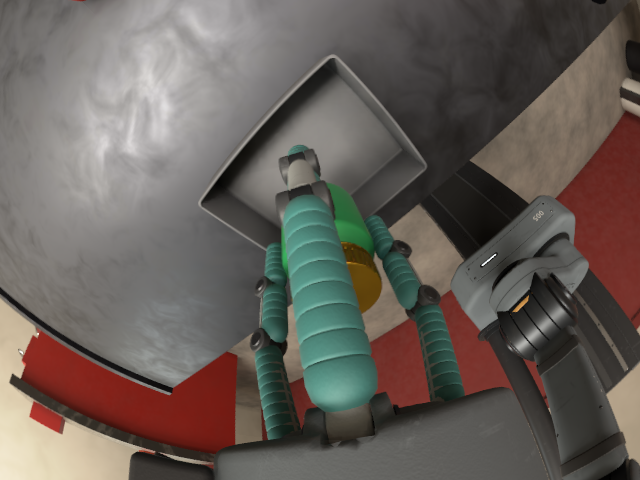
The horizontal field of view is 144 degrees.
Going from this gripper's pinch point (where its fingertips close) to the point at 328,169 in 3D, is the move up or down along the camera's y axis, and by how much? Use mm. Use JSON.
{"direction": "up", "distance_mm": 65}

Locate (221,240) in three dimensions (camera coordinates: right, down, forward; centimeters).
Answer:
(-13.0, 0.1, 31.9)

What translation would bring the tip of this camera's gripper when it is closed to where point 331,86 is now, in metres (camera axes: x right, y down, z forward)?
(0.012, -0.139, 0.046)

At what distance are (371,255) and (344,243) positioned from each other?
3.1cm

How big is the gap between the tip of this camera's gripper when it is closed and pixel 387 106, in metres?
0.16

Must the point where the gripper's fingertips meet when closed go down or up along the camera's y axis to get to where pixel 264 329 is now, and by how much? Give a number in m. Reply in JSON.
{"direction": "down", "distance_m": 0.064}

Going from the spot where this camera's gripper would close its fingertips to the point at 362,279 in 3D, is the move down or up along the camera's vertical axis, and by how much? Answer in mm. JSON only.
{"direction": "down", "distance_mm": 36}

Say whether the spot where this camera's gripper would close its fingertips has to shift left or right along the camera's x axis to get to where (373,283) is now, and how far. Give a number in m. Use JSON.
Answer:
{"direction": "right", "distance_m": 0.032}

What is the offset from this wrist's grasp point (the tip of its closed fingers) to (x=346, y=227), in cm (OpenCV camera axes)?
(1.7, 0.5, -1.7)

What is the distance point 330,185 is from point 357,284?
0.09 metres

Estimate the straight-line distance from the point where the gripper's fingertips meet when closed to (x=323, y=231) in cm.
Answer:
10.8

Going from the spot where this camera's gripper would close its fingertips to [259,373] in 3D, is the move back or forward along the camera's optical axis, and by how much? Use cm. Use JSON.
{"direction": "back", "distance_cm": 5.9}

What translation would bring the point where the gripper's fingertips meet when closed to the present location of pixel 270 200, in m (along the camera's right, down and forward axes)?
(-0.057, -0.033, 0.115)

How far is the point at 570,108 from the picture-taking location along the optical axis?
1.00 m

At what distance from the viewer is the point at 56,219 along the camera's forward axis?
24.7cm

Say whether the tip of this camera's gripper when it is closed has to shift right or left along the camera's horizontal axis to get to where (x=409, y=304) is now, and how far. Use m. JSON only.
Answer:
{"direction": "right", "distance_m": 0.050}

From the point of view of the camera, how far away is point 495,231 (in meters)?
0.60

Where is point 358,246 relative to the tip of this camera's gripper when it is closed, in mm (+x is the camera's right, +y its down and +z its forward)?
(24, 17, -24)

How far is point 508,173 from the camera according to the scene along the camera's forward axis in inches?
50.84

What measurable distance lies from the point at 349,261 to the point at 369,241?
37 mm
